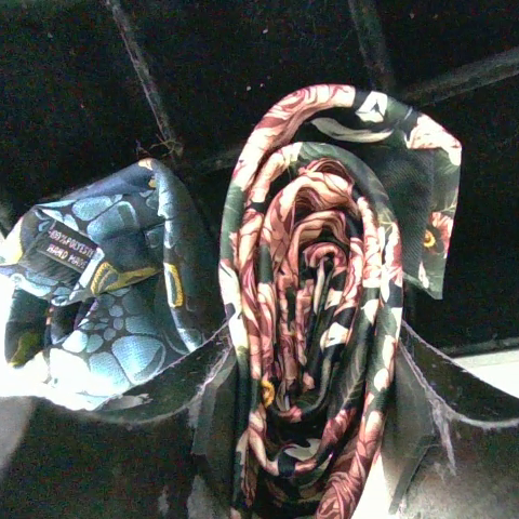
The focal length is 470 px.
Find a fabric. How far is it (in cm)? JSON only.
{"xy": [106, 262], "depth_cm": 16.0}
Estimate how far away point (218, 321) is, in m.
0.167
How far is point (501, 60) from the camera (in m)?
0.151
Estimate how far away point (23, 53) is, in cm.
20.2
